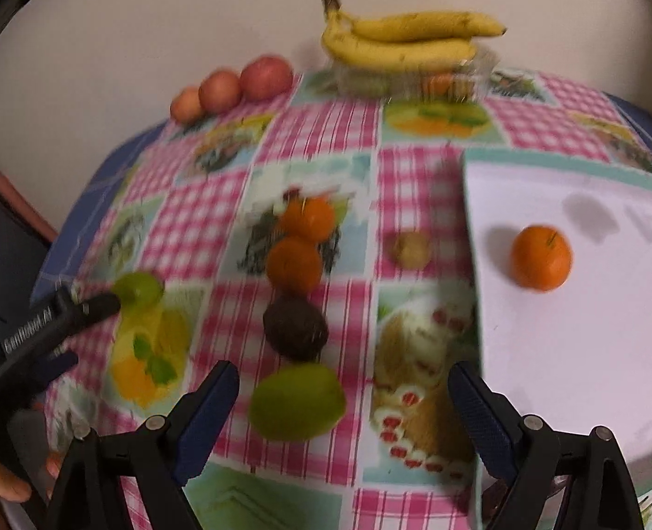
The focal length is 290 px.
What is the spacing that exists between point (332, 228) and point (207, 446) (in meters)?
0.152

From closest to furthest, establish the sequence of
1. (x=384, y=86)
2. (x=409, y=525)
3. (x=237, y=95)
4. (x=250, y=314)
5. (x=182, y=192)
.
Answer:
1. (x=409, y=525)
2. (x=250, y=314)
3. (x=384, y=86)
4. (x=182, y=192)
5. (x=237, y=95)

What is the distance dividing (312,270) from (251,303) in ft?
0.184

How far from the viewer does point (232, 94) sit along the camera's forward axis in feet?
1.190

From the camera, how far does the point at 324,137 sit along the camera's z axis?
26.4 cm

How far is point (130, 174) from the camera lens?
39.1 cm

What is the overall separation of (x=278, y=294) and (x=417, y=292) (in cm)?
9.2

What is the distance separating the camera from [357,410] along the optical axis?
0.465 feet

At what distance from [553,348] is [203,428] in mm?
177

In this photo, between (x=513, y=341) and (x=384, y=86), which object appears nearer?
(x=513, y=341)

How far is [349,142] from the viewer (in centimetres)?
24.8

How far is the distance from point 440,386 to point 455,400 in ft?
0.148

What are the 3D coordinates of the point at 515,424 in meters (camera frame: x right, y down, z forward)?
(0.055, 0.046, 0.060)

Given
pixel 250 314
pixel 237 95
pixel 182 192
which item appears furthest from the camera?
pixel 237 95

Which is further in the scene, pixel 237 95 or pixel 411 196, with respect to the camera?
pixel 237 95

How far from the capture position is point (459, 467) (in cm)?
10.9

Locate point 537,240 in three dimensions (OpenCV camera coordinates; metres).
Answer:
(0.114, -0.016, 0.123)

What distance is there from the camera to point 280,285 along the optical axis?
172 millimetres

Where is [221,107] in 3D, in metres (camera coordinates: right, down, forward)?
(-0.163, -0.246, 0.372)

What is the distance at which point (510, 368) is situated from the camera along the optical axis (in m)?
0.124

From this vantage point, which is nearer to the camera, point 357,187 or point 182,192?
point 357,187

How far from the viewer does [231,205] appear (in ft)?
0.835

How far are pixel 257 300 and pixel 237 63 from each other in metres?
0.442
